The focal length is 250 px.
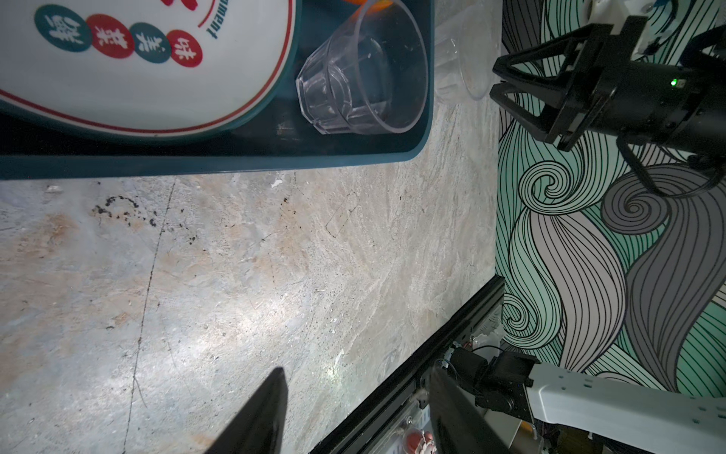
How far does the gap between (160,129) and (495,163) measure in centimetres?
60.4

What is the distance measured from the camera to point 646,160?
471mm

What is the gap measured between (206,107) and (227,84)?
0.021 m

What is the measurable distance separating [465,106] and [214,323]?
0.478 m

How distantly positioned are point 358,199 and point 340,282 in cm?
9.4

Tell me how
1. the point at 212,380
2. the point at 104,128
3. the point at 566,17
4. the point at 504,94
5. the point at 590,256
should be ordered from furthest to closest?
the point at 590,256, the point at 566,17, the point at 504,94, the point at 212,380, the point at 104,128

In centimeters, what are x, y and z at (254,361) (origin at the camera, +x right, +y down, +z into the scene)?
(-9.6, 11.1, 23.6)

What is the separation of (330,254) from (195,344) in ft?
0.462

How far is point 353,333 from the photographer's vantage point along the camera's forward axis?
32.1 cm

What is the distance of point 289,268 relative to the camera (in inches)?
9.83

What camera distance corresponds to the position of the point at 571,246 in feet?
1.890

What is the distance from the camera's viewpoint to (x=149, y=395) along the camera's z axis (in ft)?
0.605

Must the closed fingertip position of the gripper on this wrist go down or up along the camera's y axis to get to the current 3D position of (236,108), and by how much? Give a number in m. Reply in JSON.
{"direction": "up", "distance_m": 0.124}

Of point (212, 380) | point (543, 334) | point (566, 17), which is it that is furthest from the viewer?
point (543, 334)

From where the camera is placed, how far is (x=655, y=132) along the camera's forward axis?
218 millimetres

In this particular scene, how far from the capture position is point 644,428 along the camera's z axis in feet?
0.905

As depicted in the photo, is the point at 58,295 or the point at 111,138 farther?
the point at 58,295

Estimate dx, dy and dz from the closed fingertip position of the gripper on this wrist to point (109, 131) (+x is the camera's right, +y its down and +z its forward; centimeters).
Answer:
(-11.9, -9.7, 2.9)

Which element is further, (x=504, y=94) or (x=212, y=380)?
(x=504, y=94)

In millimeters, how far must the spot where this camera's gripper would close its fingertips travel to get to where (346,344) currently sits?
234

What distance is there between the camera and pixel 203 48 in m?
0.158

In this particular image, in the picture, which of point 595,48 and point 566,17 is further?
point 566,17

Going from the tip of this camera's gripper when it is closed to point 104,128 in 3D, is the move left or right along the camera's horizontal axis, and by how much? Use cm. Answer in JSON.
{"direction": "left", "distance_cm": 12.1}

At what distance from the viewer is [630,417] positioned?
0.934 feet

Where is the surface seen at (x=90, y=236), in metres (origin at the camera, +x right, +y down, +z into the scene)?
(-0.163, 0.002, 0.155)

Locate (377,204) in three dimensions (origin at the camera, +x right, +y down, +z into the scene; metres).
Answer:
(0.024, -0.035, 0.324)

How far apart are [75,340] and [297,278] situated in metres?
0.153
